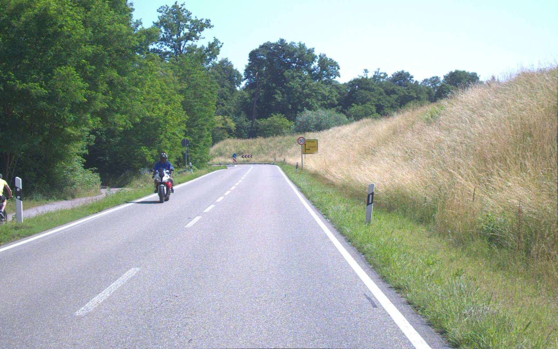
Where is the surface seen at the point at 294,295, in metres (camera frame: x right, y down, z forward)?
(0.19, 1.35, 10.84)

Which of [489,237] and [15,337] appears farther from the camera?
[489,237]

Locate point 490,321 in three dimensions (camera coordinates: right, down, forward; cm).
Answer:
(175, 123, 818)

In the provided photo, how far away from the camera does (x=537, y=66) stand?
33980mm

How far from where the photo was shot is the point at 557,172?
1744 cm

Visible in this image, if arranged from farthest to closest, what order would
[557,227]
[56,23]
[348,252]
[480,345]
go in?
[56,23]
[348,252]
[557,227]
[480,345]

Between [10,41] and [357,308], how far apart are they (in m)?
38.1

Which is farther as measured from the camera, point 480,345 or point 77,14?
point 77,14

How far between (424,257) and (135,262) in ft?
13.3

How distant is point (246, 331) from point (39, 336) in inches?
69.0

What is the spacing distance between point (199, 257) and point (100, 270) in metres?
2.06

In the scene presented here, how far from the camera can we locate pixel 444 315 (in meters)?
9.14

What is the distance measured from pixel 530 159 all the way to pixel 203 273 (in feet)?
32.4

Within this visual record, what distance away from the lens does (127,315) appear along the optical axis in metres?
9.44

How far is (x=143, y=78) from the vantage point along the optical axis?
165 feet

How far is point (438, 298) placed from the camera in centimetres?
984

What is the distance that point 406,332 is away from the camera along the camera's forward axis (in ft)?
28.2

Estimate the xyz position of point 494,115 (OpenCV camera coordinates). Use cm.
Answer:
(697, -175, 3189)

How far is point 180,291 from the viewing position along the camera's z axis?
11.1 metres

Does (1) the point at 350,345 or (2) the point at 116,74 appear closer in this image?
(1) the point at 350,345

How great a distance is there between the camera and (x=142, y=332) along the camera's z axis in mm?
8548

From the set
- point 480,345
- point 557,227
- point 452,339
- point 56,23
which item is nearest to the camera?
point 480,345

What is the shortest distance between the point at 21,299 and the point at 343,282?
151 inches
